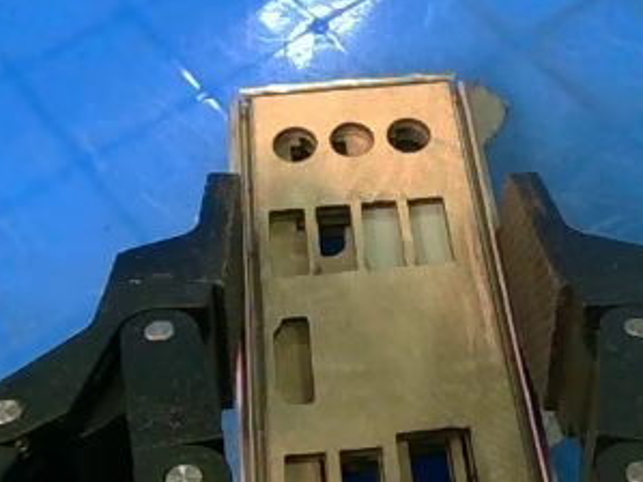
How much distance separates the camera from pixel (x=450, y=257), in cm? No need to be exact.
It's roughly 17 cm from the lens.
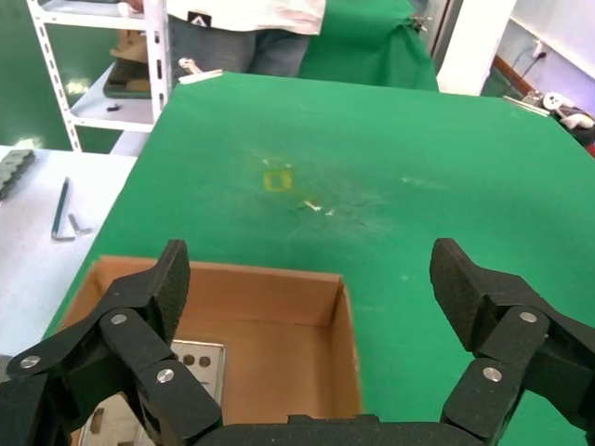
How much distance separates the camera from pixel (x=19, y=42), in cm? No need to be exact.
It's roughly 235 cm from the lens.
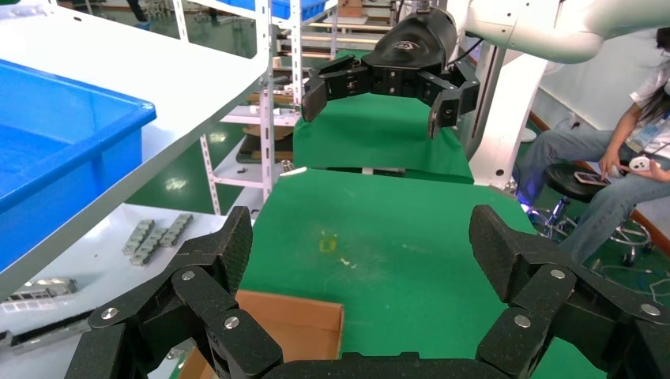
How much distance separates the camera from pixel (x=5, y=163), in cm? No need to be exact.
It's roughly 34 cm from the lens.
